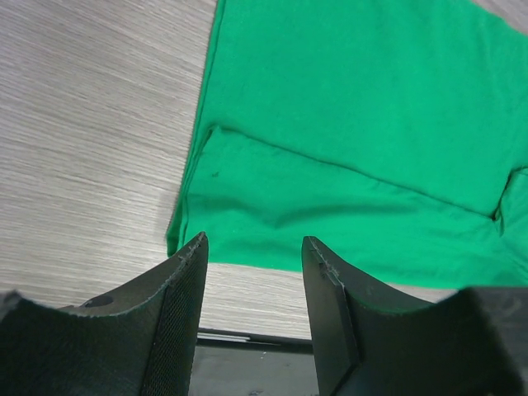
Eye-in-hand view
(1) Looking at this photo, what's the depth of the green cloth located at [361, 125], in cm?
Solution: approximately 31 cm
(2) pointing line of jaws within 5 cm of the green cloth located at [361, 125]
Solution: no
